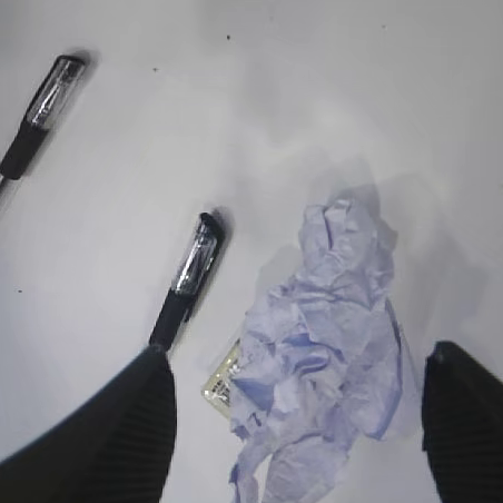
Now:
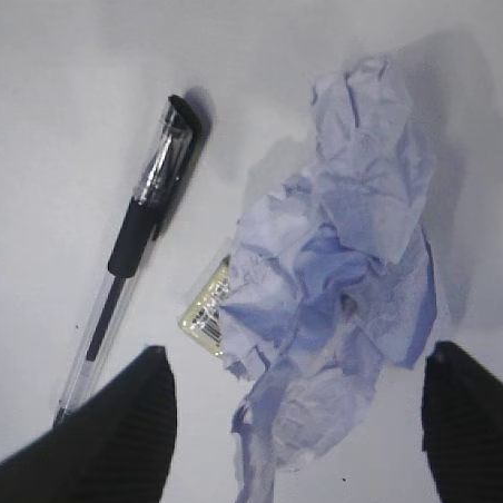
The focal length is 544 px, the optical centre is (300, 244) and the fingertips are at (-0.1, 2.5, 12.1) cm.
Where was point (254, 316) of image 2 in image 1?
[255, 389]
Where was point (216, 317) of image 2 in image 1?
[229, 388]
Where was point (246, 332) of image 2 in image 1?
[247, 402]
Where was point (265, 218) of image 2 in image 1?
[266, 311]
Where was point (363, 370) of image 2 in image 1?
[340, 439]
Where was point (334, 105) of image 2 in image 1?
[314, 231]
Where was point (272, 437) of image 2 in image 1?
[261, 488]
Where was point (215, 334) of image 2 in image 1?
[228, 402]
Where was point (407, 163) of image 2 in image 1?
[371, 275]
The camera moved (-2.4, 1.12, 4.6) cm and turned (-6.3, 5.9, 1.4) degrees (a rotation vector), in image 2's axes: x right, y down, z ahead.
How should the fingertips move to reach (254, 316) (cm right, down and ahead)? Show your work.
Match in image 1: (255, 389)
Lens distortion: small
With the camera's turn undone = (255, 389) rotated by (6.3, -5.9, -1.4) degrees = (202, 330)
Disparity in x = 202 - 254 = -52 px
Pixels from centre = 202 - 300 = -98 px
Depth = (focal length × move right - pixels from centre × move ahead) / disparity = (544 × (-2.4) - (-98) × 4.6) / (-52) = (-1305.6 - (-450.8)) / (-52) = -854.8 / (-52) = 16.4 cm
Right of the camera = (x - centre x) × depth / focal length = (254 - 300) × 16.4 / 544 = -1.4 cm
Down from the camera = (y - centre y) × depth / focal length = (316 - 244) × 16.4 / 544 = 2.2 cm
From the fingertips = (right, down, depth) - fingertips = (-1.4, 2.2, 16.4) - (-0.1, 2.5, 12.1) = (-1.3, -0.3, 4.3) cm
Would the fingertips close on that exact spot? no
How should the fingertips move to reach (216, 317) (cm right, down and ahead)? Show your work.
Match in image 1: (229, 388)
Lens distortion: small
With the camera's turn undone = (229, 388) rotated by (6.3, -5.9, -1.4) degrees = (176, 330)
Disparity in x = 176 - 216 = -40 px
Pixels from centre = 176 - 300 = -124 px
Depth = (focal length × move right - pixels from centre × move ahead) / disparity = (544 × (-2.4) - (-124) × 4.6) / (-40) = (-1305.6 - (-570.4)) / (-40) = -735.2 / (-40) = 18.4 cm
Right of the camera = (x - centre x) × depth / focal length = (216 - 300) × 18.4 / 544 = -2.8 cm
Down from the camera = (y - centre y) × depth / focal length = (317 - 244) × 18.4 / 544 = 2.5 cm
From the fingertips = (right, down, depth) - fingertips = (-2.8, 2.5, 18.4) - (-0.1, 2.5, 12.1) = (-2.7, 0.0, 6.3) cm
Would the fingertips close on that exact spot? no
